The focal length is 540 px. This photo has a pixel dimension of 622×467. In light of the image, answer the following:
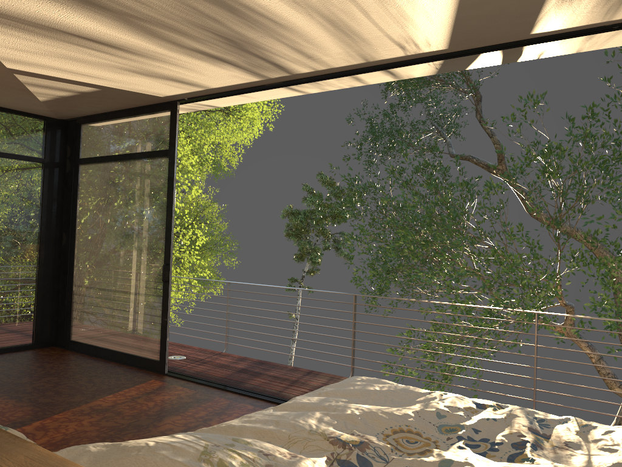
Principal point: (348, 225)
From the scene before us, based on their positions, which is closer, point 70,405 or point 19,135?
point 70,405

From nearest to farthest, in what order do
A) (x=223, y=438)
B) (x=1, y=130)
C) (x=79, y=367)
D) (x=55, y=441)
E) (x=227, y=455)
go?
1. (x=227, y=455)
2. (x=223, y=438)
3. (x=55, y=441)
4. (x=79, y=367)
5. (x=1, y=130)

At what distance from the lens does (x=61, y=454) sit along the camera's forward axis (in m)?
1.40

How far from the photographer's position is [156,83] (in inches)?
159

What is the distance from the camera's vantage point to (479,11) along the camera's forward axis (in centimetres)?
255

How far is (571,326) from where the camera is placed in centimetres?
945

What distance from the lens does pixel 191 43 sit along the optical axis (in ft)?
9.48

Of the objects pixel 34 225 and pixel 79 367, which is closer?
pixel 79 367

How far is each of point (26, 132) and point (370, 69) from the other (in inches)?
156

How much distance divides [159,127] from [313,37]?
8.80ft

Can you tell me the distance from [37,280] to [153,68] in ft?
11.3

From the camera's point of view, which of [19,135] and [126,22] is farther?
[19,135]

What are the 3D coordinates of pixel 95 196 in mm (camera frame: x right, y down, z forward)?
(-2634, -305, 5578)

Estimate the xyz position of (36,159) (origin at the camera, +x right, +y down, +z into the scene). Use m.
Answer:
(-3.31, -0.70, 5.70)

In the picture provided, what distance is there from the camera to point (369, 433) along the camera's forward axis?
1.86 m

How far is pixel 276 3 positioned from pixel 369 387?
1.73 meters

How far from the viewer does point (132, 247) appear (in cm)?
519

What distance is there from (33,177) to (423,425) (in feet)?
17.5

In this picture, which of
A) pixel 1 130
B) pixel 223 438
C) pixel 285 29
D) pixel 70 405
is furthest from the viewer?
pixel 1 130

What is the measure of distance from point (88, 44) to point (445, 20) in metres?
1.85

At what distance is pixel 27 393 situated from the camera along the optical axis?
4.13 meters

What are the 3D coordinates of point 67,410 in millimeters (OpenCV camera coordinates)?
(-1975, 1298, 3765)

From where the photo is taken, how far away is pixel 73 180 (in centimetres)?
587
